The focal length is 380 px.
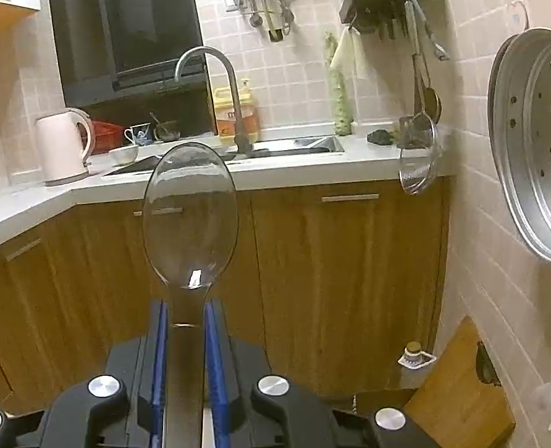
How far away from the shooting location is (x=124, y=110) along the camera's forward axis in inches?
60.16

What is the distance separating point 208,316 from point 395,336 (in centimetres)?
106.1

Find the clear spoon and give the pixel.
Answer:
[189,216]

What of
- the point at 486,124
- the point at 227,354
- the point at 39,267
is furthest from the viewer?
the point at 39,267

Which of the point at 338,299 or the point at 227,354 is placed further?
the point at 338,299

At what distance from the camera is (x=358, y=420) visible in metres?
0.08

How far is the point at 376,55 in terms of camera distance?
1171mm

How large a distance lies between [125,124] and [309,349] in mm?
1204

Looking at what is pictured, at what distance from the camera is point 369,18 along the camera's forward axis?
941mm

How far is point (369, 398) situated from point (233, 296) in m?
0.51

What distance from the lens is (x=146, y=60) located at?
1.46 m

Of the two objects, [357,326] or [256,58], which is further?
[256,58]

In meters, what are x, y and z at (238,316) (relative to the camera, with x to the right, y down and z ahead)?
(-0.102, 0.266, 1.071)

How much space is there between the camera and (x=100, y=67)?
1.48m

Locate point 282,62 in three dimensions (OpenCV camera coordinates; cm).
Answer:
(4.9, -61.4, 137.5)

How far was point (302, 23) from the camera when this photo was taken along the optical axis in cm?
131.5

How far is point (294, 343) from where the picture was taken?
108.6 cm

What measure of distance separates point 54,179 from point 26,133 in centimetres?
40.5
